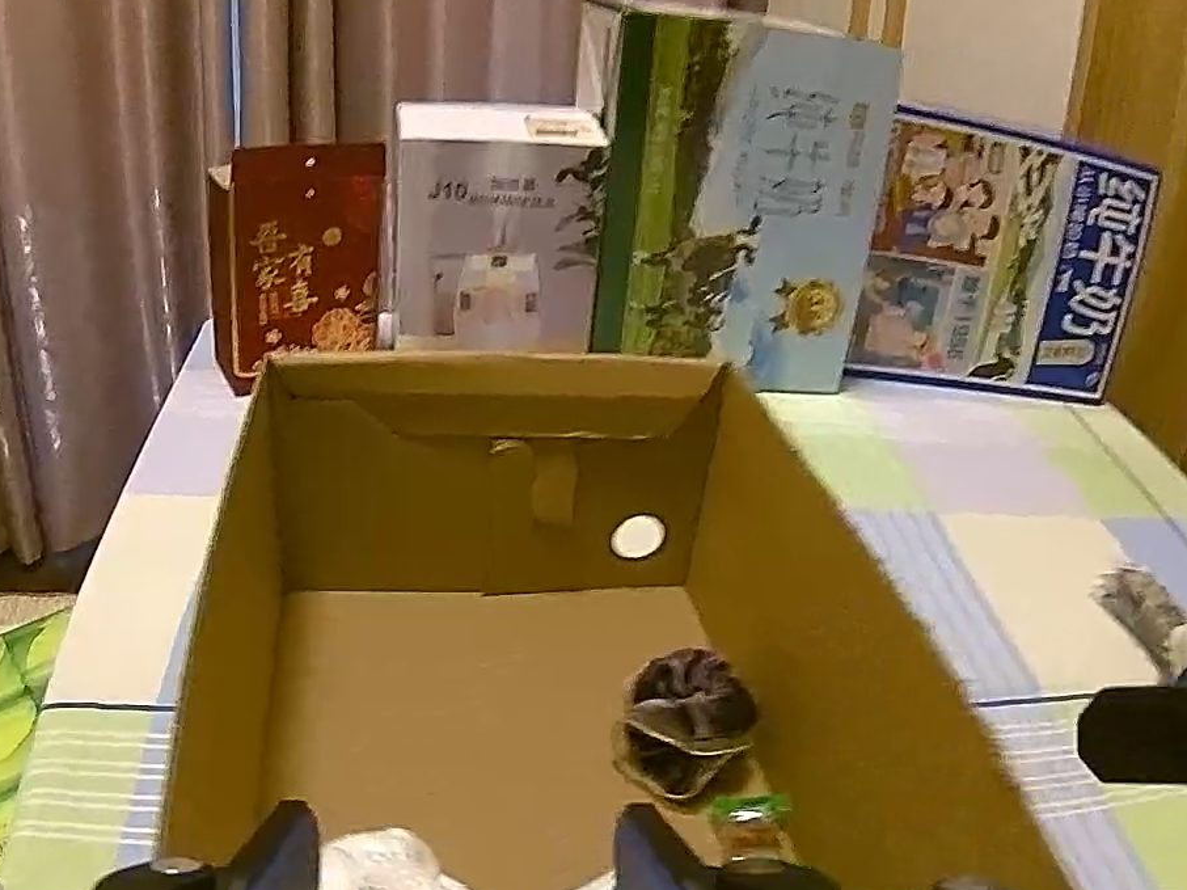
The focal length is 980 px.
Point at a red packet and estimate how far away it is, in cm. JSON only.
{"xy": [296, 211], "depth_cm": 59.6}
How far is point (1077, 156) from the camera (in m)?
0.618
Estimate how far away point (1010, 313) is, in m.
0.703
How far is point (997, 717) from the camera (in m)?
0.437
